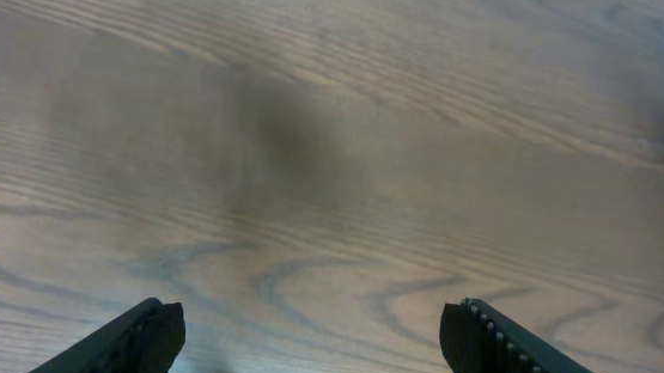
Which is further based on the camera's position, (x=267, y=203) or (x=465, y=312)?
(x=267, y=203)

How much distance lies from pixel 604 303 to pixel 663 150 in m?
0.256

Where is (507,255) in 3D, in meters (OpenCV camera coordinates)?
(0.193, 0.076, 0.434)

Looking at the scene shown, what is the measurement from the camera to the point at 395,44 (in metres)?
0.478

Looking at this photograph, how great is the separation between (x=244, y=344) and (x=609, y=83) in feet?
1.949

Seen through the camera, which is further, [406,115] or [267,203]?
[406,115]

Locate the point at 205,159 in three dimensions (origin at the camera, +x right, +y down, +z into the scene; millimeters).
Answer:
(-124, -26, 373)

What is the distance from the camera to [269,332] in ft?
1.128

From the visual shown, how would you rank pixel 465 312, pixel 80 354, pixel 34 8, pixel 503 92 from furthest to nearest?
pixel 503 92 > pixel 34 8 > pixel 465 312 > pixel 80 354

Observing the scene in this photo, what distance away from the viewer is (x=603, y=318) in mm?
444

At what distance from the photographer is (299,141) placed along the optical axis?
0.406 m

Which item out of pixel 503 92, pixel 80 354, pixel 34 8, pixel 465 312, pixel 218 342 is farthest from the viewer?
pixel 503 92

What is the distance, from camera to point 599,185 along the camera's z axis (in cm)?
50.2

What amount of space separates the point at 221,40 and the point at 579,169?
18.16 inches

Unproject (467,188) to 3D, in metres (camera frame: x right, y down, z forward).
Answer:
(0.152, 0.002, 0.446)

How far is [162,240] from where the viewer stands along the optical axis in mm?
341

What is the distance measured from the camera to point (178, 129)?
0.374 metres

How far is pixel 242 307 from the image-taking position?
1.127 ft

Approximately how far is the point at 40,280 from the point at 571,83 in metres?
0.652

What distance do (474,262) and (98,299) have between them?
36.2 cm

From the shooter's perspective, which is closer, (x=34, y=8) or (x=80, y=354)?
(x=80, y=354)

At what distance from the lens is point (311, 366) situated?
34.5 cm

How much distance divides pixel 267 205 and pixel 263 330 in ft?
0.378
